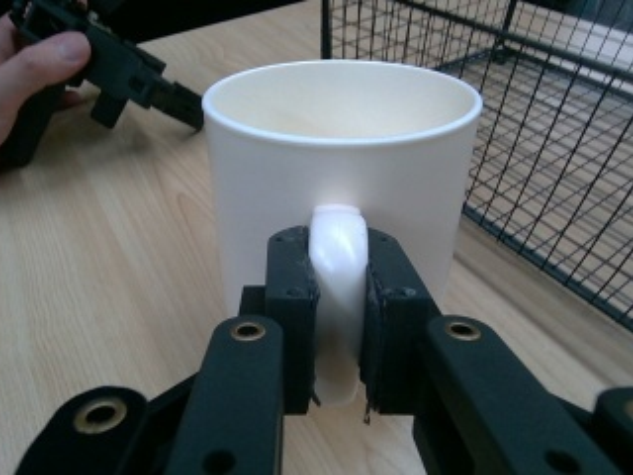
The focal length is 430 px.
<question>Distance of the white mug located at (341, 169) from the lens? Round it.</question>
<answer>Approximately 10 centimeters.</answer>
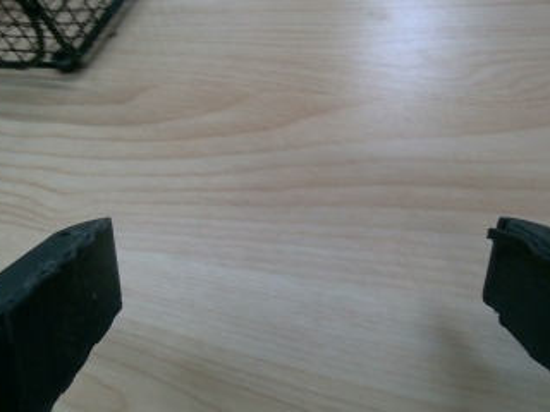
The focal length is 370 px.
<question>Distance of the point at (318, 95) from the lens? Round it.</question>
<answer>Approximately 17 centimeters.</answer>
